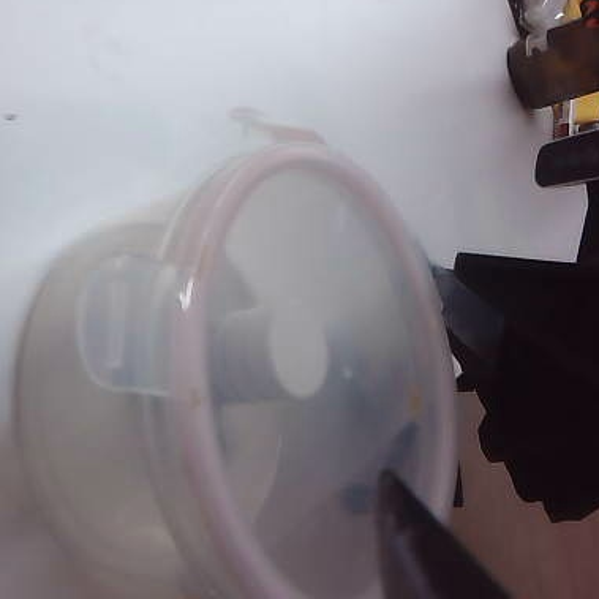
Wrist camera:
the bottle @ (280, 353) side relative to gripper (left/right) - Right.
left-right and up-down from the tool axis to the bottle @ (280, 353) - Right 3.0 cm, then down 7.4 cm.
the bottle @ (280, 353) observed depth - 23.8 cm.
